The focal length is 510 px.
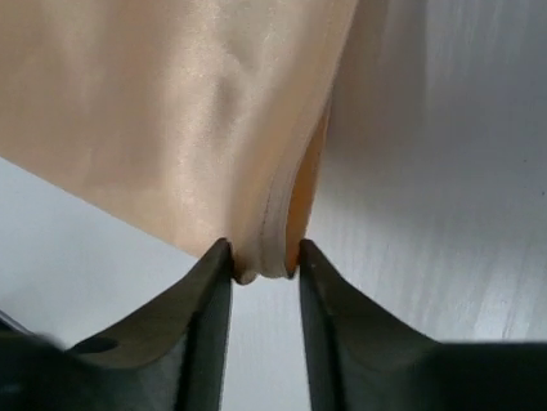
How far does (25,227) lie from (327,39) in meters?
0.274

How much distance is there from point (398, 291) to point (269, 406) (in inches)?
4.99

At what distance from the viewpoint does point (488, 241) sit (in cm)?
13.6

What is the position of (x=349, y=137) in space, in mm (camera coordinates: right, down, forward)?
(22, -20, 144)

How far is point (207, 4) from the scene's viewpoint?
0.142m

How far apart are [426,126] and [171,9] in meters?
0.084

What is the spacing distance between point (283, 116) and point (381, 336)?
0.266 feet

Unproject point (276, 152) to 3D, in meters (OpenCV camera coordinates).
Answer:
(0.001, -0.015, 0.147)

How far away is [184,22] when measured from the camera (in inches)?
5.91

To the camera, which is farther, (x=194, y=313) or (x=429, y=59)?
(x=429, y=59)

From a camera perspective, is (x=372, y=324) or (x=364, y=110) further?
(x=364, y=110)

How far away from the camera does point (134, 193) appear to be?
0.660 feet

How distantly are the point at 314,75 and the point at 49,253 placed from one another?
0.258 m

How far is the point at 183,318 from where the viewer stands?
0.287ft

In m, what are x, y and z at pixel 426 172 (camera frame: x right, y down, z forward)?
(0.041, -0.009, 0.136)

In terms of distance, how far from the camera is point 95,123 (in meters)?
0.197

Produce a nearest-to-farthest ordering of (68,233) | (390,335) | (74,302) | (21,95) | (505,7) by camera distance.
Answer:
1. (390,335)
2. (505,7)
3. (21,95)
4. (68,233)
5. (74,302)

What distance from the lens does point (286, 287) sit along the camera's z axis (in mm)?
199

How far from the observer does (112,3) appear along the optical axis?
0.542 ft

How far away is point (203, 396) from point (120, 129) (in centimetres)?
11.6

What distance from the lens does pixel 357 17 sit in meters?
0.122

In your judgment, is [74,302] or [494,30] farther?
[74,302]

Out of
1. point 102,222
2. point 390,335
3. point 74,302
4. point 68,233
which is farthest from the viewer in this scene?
point 74,302
